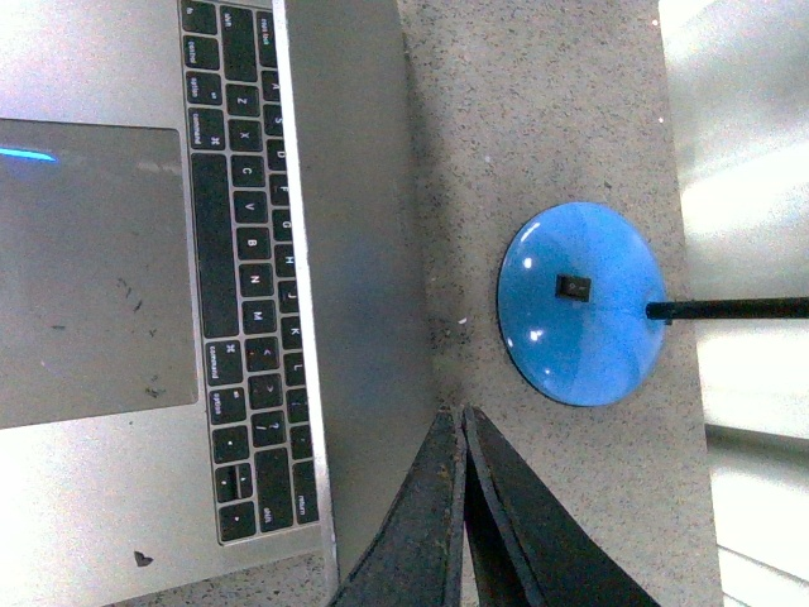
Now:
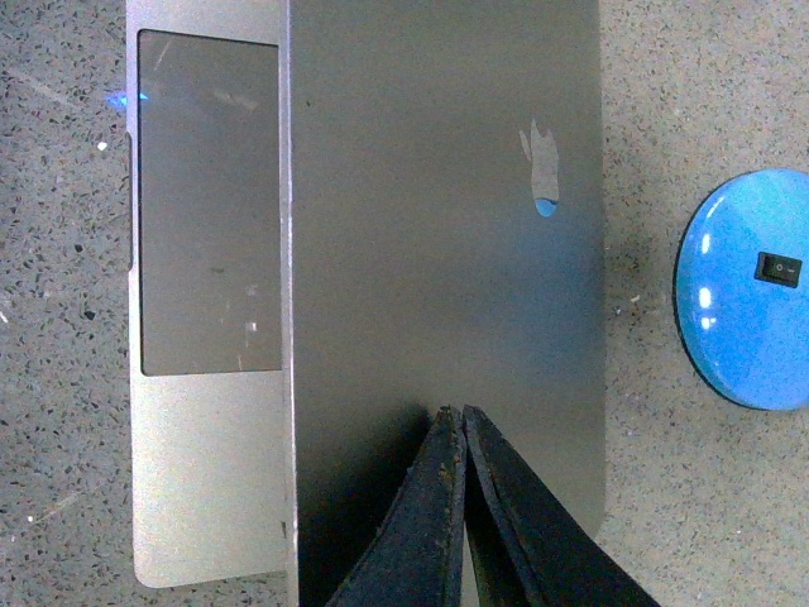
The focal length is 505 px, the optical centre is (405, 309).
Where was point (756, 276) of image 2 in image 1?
[556, 295]
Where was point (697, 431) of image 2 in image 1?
[529, 431]
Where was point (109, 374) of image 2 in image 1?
out of view
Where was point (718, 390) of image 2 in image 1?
[546, 394]
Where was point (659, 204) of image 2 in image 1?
[478, 238]
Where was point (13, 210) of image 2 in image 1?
out of view
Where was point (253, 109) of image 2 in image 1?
[87, 181]
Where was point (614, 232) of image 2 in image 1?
[439, 264]
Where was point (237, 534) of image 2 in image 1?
[89, 569]
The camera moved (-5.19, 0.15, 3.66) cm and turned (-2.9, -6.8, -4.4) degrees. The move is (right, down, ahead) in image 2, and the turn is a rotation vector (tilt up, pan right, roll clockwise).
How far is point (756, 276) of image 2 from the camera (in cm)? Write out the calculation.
Same point in image 1: (556, 295)
Lens distortion: small
Without the rotation = (556, 295) rotated by (2.9, 6.8, 4.4) degrees = (626, 283)
Parallax in x = 626 - 756 = -130 px
Pixels from centre = 626 - 405 = 221 px
Depth = (focal length × move right - pixels from centre × move ahead) / parallax = (505 × (-5.19) - 221 × 3.66) / (-130) = (-2620.95 - 808.86) / (-130) = -3429.81 / (-130) = 26.4 cm
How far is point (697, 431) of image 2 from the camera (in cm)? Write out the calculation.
Same point in image 1: (529, 431)
Lens distortion: small
Without the rotation = (529, 431) rotated by (2.9, 6.8, 4.4) degrees = (584, 420)
Parallax in x = 584 - 697 = -113 px
Pixels from centre = 584 - 405 = 179 px
Depth = (focal length × move right - pixels from centre × move ahead) / parallax = (505 × (-5.19) - 179 × 3.66) / (-113) = (-2620.95 - 655.14) / (-113) = -3276.09 / (-113) = 29.0 cm
